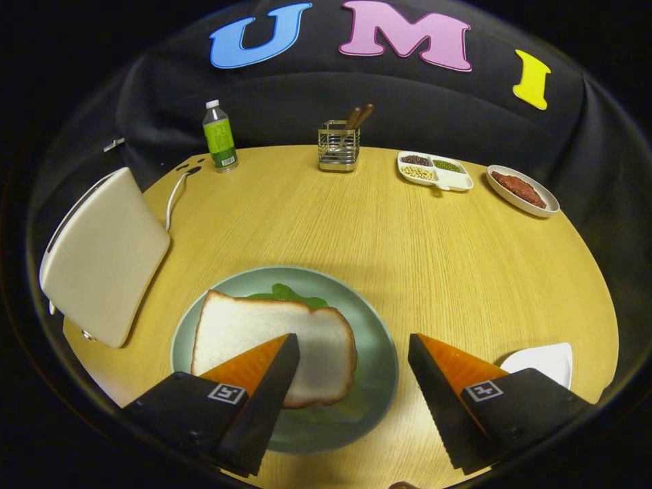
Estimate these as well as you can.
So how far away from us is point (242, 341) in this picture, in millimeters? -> 149 millimeters
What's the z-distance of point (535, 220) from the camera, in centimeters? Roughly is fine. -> 28 centimeters
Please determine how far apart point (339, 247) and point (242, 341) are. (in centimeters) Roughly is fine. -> 17 centimeters
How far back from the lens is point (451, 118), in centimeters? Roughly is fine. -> 43 centimeters
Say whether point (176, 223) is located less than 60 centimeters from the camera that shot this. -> yes
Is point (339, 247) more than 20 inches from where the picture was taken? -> no
